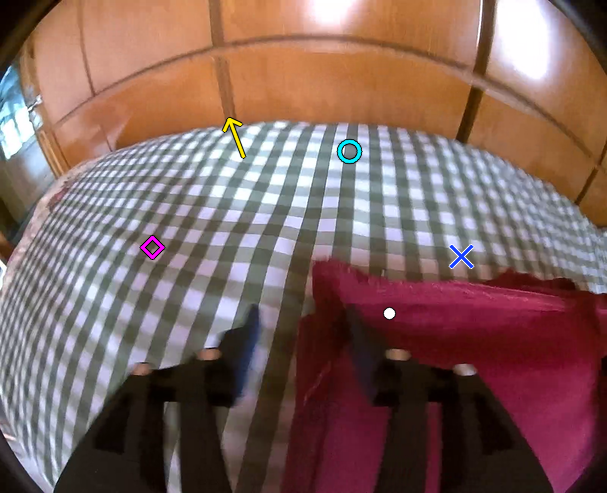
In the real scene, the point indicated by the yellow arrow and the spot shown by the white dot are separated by 15.5 inches, point to point.
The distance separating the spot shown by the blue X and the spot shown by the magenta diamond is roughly 11.3 inches.
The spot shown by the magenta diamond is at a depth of 7.4 inches.
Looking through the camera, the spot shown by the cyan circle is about 10.2 inches away.
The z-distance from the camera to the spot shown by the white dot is 5.2 inches.
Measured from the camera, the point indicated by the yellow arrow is 13.7 inches away.
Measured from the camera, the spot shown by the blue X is 6.9 inches away.
